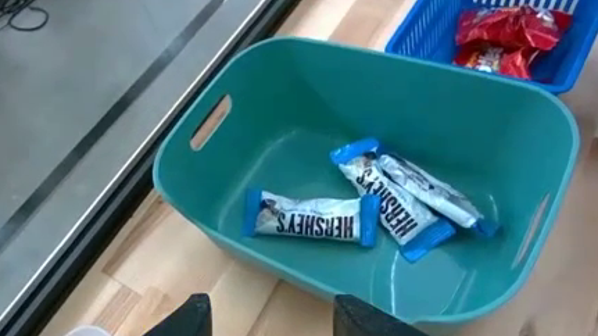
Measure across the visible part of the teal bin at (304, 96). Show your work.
Physical span ≈ 20.6 cm
Opposite edges: (190, 108), (549, 232)
Apparent span = sqrt((549 - 190)^2 + (232 - 108)^2) = 380 px
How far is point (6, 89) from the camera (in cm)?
200.4
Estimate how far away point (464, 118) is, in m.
0.267
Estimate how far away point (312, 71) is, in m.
0.307
